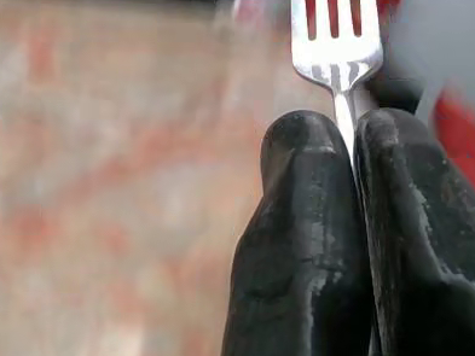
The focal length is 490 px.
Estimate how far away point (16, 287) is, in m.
0.271
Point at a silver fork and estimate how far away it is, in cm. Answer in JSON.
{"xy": [336, 63], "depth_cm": 11.9}
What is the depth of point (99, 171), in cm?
37.6
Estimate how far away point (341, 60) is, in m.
0.119
